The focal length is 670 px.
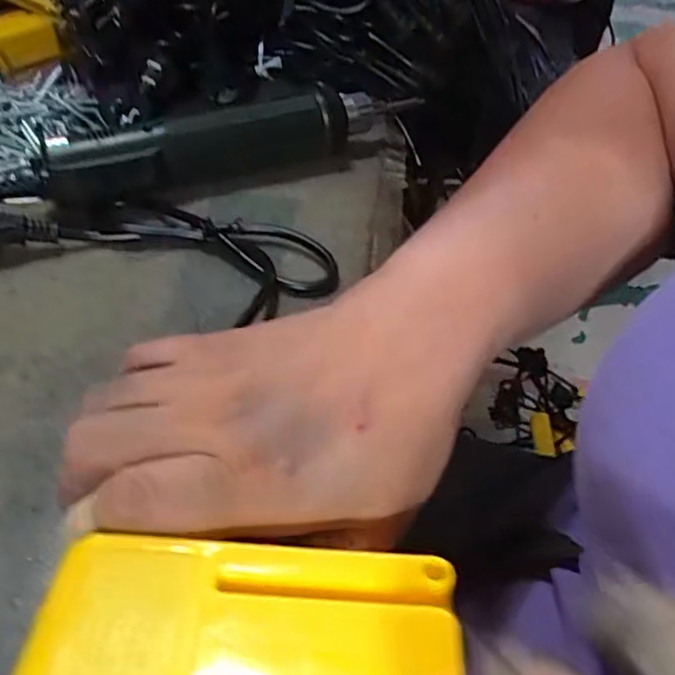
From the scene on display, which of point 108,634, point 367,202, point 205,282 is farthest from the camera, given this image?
point 367,202

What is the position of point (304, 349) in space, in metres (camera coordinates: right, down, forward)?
(-0.011, 0.004, 0.224)

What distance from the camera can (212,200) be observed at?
1.325 feet

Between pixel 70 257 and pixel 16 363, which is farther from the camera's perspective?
pixel 70 257

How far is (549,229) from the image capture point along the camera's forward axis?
265mm

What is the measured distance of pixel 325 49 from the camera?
519 mm

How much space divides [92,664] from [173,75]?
1.362ft

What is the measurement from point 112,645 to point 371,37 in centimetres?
44.9

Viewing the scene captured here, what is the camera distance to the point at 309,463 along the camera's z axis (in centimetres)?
20.3

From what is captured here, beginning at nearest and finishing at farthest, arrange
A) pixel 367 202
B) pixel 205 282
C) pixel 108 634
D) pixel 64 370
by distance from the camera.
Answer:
1. pixel 108 634
2. pixel 64 370
3. pixel 205 282
4. pixel 367 202

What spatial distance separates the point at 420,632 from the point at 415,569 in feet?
0.058

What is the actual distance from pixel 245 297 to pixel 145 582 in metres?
0.189

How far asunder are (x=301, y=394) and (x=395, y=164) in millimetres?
274

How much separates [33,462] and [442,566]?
0.169 meters

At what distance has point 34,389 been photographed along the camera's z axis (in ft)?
0.955

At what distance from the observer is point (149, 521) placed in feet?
0.623

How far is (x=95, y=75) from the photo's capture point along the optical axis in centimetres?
46.2

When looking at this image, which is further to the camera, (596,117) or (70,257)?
(70,257)

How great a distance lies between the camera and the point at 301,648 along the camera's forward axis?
166mm

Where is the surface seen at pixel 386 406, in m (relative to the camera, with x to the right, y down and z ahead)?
(0.016, 0.022, 0.215)

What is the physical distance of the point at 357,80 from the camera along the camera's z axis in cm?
52.8

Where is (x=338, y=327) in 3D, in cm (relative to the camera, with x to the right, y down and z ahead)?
(0.0, -0.3, 23.0)

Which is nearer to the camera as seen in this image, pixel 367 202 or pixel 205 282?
pixel 205 282
